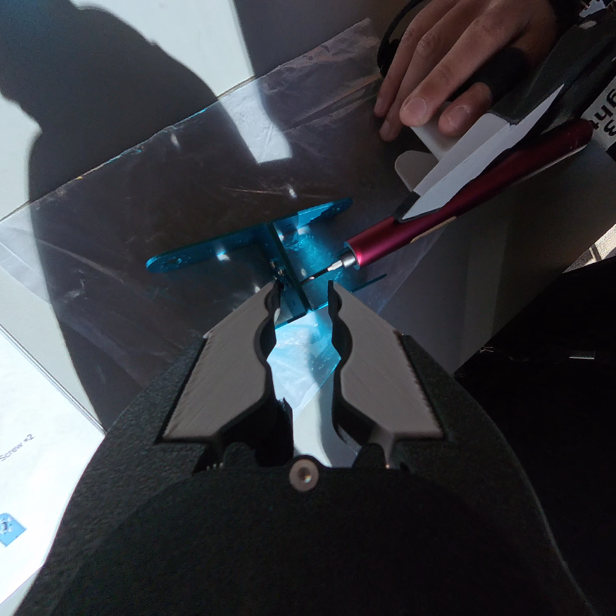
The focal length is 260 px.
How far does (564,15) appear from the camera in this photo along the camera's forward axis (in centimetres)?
14.6

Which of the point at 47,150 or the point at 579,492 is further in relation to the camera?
the point at 579,492

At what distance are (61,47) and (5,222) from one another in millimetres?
105

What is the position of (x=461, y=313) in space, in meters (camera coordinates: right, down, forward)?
(0.127, 0.004, 0.213)

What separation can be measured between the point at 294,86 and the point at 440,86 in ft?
0.346

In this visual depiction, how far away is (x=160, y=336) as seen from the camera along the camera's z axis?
0.453 ft

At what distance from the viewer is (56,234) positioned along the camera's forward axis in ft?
0.425

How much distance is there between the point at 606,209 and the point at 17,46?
54.6cm

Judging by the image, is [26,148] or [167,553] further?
[26,148]

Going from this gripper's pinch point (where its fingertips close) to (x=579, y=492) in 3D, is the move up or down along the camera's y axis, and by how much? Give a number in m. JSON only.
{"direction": "down", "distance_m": 0.137}

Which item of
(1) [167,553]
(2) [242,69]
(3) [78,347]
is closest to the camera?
(1) [167,553]

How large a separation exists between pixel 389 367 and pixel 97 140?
7.47 inches

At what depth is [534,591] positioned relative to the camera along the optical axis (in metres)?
0.038

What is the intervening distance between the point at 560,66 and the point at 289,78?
0.159 meters

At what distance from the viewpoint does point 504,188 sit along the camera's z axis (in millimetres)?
161

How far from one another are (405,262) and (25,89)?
245 mm

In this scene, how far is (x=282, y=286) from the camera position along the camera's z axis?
0.493 feet

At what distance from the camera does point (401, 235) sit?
0.498 ft

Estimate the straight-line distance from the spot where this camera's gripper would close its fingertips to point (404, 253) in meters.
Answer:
0.094

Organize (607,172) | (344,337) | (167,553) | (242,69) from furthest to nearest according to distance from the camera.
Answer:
(607,172)
(242,69)
(344,337)
(167,553)

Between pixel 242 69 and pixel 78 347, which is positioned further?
pixel 242 69

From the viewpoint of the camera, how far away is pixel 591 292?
23.5 cm

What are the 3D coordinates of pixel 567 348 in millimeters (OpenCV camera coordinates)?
(218, 34, 217)

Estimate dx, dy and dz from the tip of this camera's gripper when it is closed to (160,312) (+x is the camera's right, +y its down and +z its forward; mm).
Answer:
(-80, 17, -13)

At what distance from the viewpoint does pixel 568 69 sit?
122 millimetres

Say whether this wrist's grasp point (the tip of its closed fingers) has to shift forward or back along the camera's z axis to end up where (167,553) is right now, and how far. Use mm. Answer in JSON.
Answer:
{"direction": "back", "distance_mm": 111}

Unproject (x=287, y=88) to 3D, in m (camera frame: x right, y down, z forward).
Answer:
(-0.015, -0.160, 0.188)
